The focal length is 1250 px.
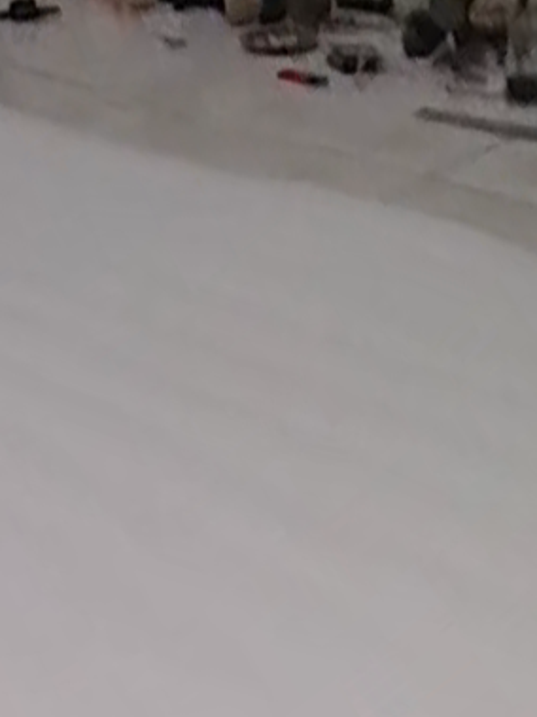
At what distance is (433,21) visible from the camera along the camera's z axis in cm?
174.6

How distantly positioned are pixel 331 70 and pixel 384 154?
15.1 centimetres

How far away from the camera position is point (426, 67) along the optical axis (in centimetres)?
174.9

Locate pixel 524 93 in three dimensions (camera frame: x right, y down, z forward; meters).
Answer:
(0.308, -0.319, 1.588)

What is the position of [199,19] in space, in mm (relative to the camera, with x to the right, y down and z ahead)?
(-114, -542, 2050)

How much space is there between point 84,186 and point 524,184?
0.489 meters

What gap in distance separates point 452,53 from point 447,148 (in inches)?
8.81

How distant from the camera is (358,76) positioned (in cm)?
177.0

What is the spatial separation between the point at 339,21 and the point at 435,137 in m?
0.373

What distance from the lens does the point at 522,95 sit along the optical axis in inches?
62.50

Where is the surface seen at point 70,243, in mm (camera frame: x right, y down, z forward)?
(-204, -119, 1286)

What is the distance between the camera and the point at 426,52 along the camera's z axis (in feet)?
5.706

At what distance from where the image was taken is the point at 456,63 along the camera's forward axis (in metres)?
1.729

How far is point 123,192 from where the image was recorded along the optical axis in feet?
4.315

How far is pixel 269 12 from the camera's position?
6.569ft

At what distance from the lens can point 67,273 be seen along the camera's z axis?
1280 millimetres
